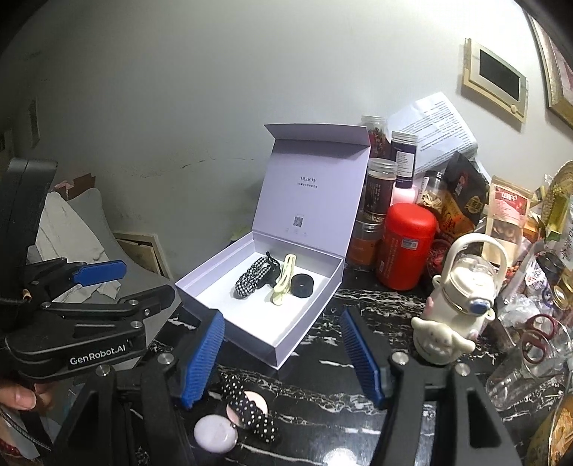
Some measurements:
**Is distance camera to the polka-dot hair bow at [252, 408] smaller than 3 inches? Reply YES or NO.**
NO

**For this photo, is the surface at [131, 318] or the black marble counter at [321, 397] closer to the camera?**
surface at [131, 318]

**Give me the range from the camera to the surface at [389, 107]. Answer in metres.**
0.457

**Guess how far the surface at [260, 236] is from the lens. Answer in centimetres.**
51.7

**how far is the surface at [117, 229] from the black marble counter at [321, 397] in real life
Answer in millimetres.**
1150

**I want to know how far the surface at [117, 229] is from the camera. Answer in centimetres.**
92.4

